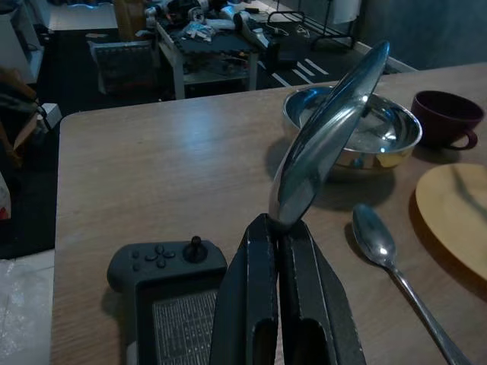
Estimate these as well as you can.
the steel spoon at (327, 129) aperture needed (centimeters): 1.2
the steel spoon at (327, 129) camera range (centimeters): 8.0
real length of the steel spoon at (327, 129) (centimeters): 6.2
